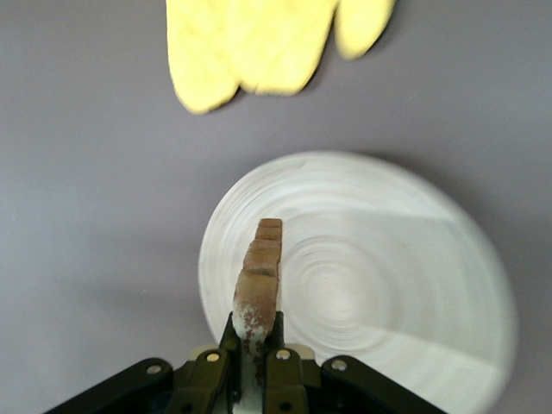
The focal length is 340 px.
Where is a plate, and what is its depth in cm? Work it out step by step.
Location: (393, 282)
Opposite edges: (209, 221), (516, 318)
Apparent span = sqrt((516 - 209)^2 + (318 - 221)^2) = 322 px
Real span ≈ 30.2 cm
Depth = focal length * real span / apparent span = 340 * 30.2 / 322 = 31.9 cm
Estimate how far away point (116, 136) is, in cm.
46.1
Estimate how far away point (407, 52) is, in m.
0.284
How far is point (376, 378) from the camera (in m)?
0.103
